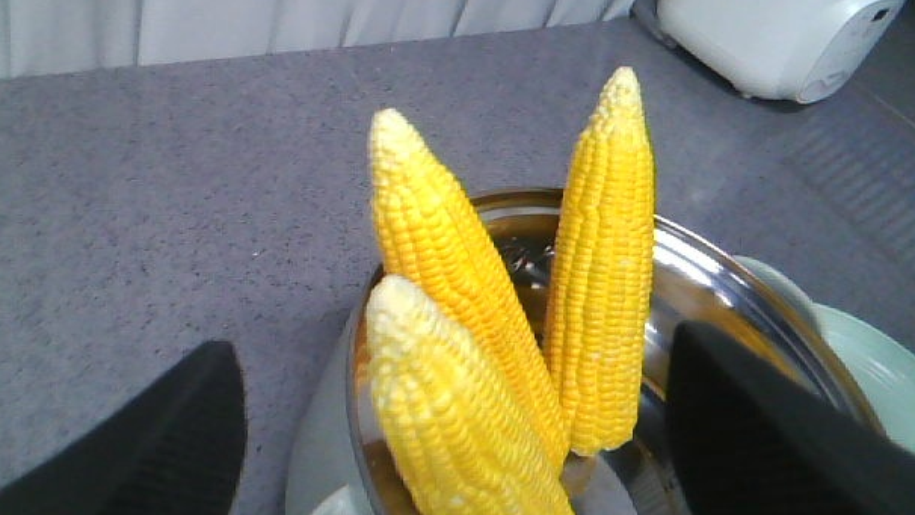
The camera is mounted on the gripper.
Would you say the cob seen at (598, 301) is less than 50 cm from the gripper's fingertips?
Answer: Yes
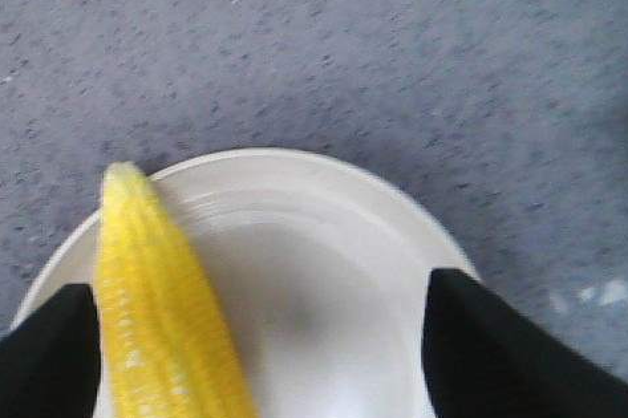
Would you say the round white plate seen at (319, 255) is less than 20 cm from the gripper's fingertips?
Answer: Yes
